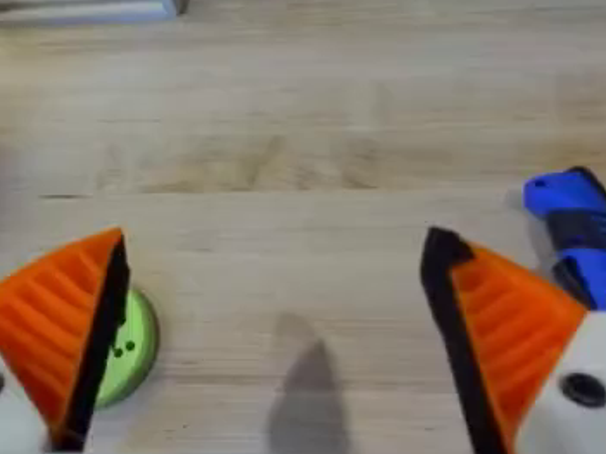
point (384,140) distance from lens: 45.7 cm
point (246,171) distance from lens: 46.1 cm
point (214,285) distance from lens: 43.1 cm
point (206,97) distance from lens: 49.0 cm
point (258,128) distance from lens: 47.4 cm
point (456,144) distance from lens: 44.9 cm
